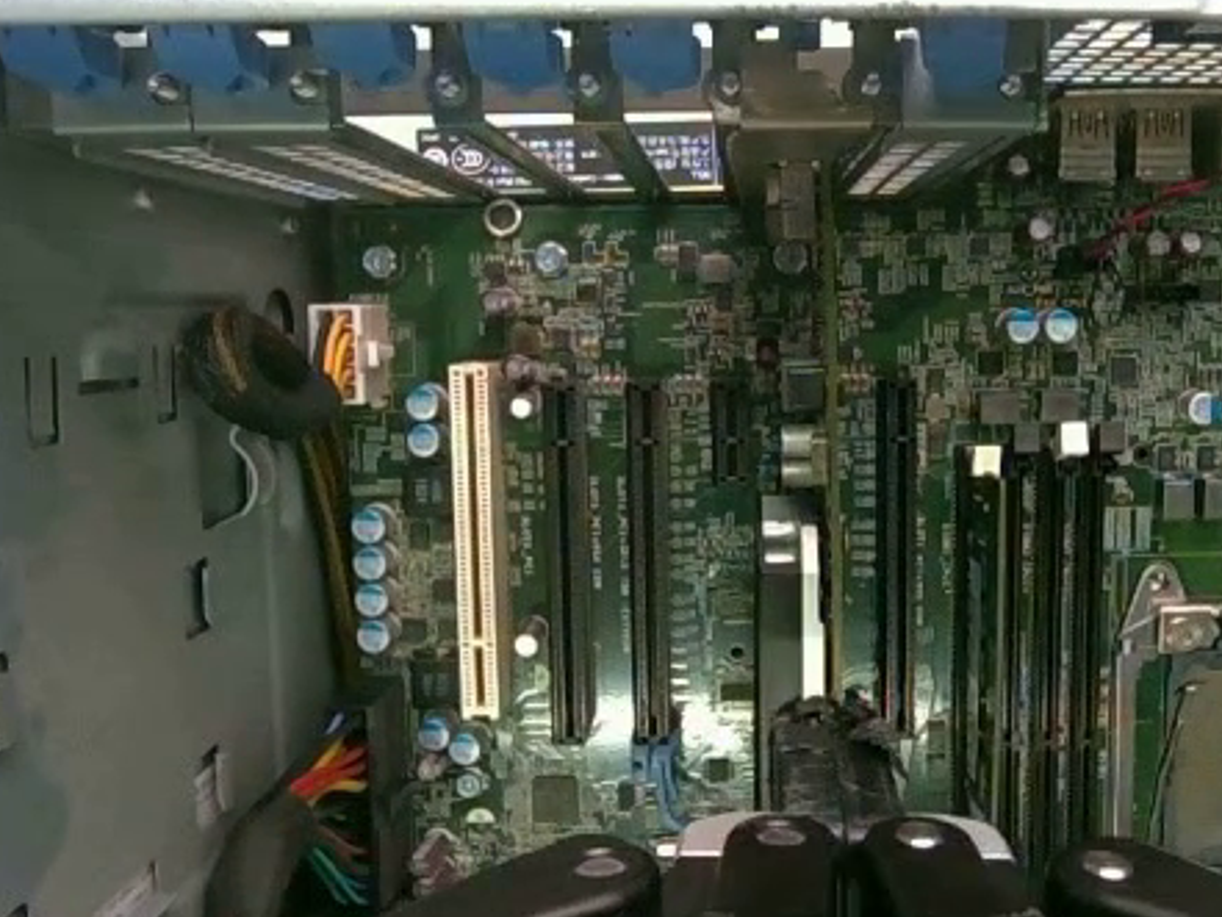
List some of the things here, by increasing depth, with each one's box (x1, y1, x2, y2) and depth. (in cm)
multicolored wire bundle: [291, 734, 369, 906], 24.1 cm
white PCI slot: [449, 363, 504, 720], 25.7 cm
blue capacitor: [405, 382, 446, 421], 26.2 cm
blue capacitor: [1042, 308, 1081, 346], 26.2 cm
blue capacitor: [1003, 308, 1039, 346], 26.4 cm
blue capacitor: [349, 501, 399, 546], 26.4 cm
blue capacitor: [352, 543, 396, 582], 26.5 cm
blue capacitor: [355, 582, 393, 618], 26.5 cm
blue capacitor: [357, 615, 399, 657], 26.6 cm
black memory slot: [876, 380, 917, 734], 26.7 cm
black memory slot: [626, 382, 673, 740], 26.8 cm
blue capacitor: [416, 712, 454, 754], 27.0 cm
black memory slot: [546, 388, 596, 745], 27.2 cm

